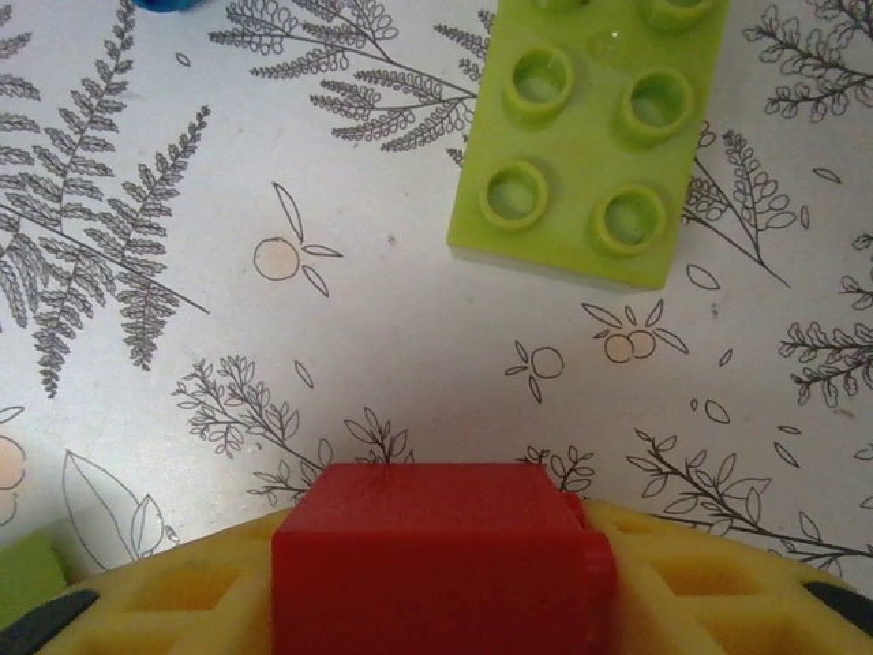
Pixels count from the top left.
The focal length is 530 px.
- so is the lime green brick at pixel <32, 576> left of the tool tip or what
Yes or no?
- Yes.
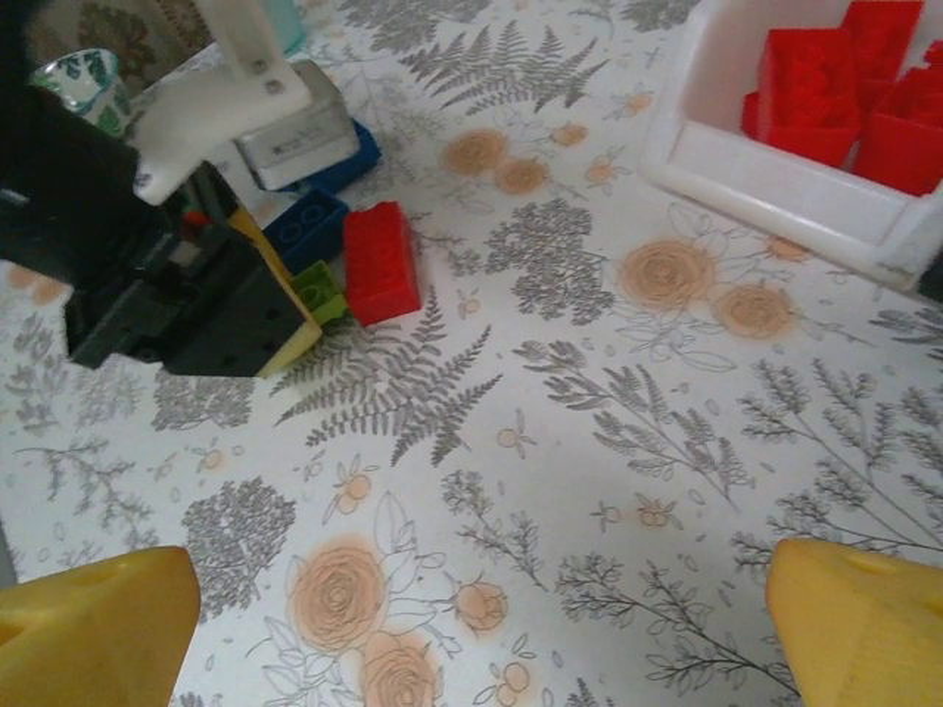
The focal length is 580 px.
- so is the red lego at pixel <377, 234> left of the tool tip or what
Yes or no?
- Yes.
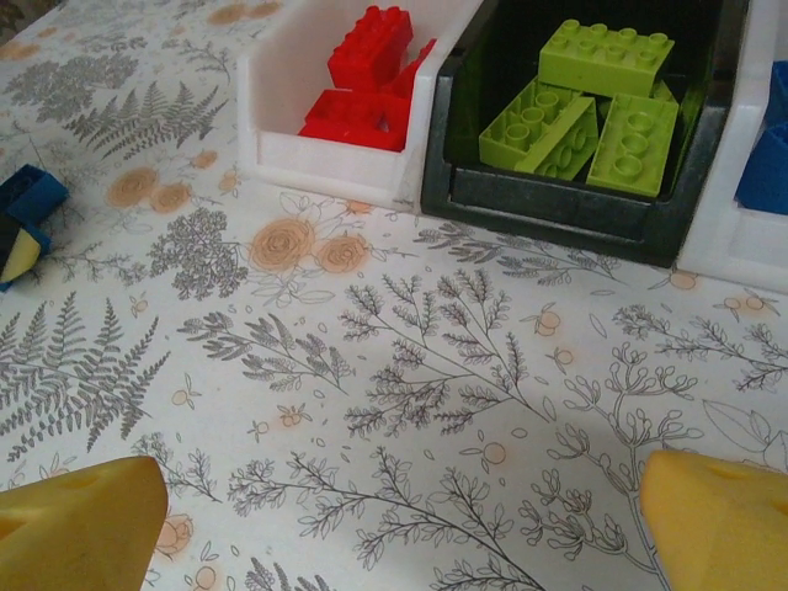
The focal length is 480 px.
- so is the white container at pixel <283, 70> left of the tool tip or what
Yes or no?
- Yes.
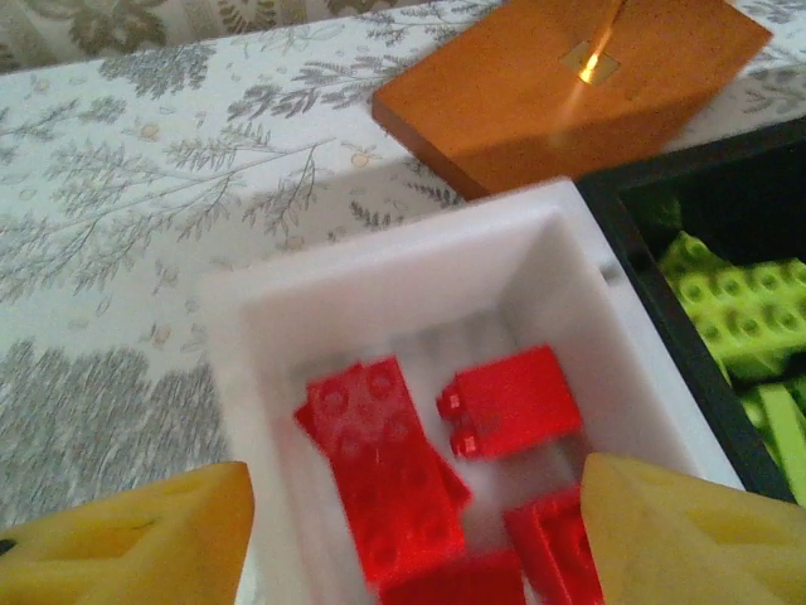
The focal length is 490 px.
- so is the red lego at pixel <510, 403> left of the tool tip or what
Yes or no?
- No.
